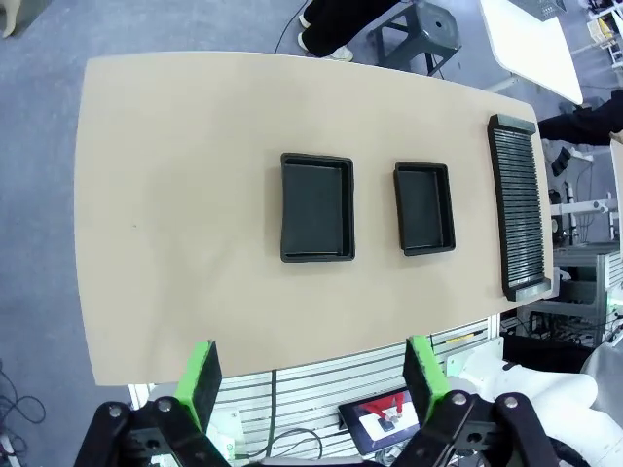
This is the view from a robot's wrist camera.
What's nearer the camera in this picture, the long black ribbed rack at column 518, row 205 or the point at column 65, row 106?
A. the long black ribbed rack at column 518, row 205
B. the point at column 65, row 106
A
In terms of depth, which comes first from the camera: the point at column 489, row 46 or the point at column 275, row 215?
A. the point at column 275, row 215
B. the point at column 489, row 46
A
Camera-to-point at column 83, row 285 range?
A. 20 inches
B. 10 inches
A
What distance separates the point at column 553, row 173 from the camera?
A. 10 inches
B. 44 inches
C. 21 inches
D. 89 inches
D
